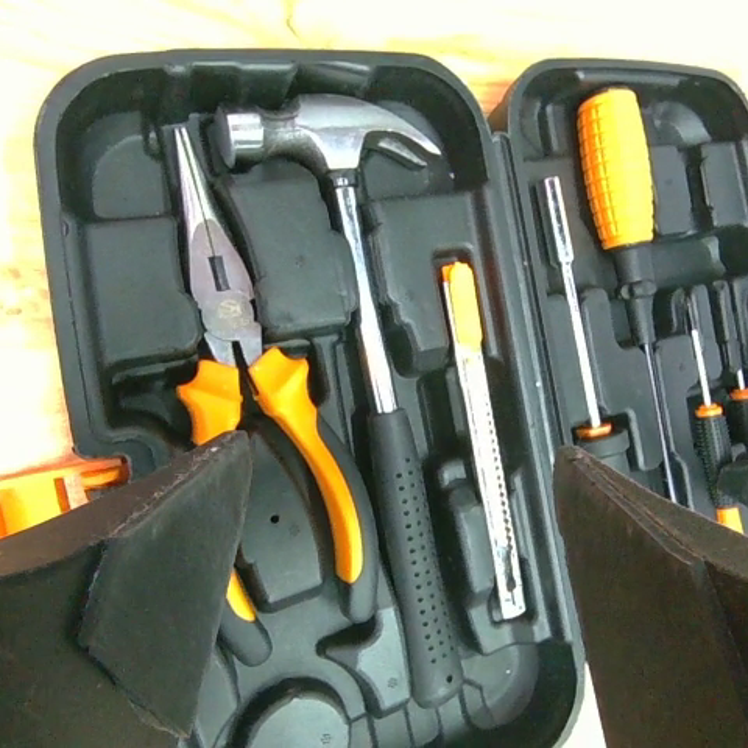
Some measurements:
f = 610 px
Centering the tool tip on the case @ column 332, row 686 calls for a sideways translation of 22 mm to the left.
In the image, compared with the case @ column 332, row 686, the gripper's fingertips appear higher.
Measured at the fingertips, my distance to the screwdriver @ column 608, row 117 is 177 mm.
